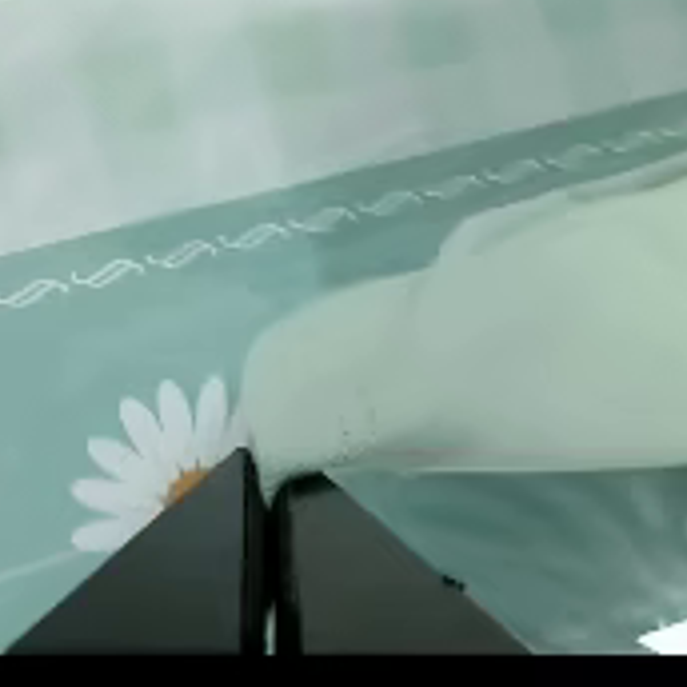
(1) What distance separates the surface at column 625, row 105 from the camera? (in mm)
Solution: around 503 mm
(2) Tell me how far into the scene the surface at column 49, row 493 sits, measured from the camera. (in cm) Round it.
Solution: around 40 cm
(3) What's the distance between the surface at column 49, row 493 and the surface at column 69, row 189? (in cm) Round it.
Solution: around 13 cm
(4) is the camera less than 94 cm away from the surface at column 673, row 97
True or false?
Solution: true
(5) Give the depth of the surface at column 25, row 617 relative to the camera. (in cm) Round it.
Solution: around 40 cm
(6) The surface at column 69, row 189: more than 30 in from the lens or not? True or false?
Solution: false
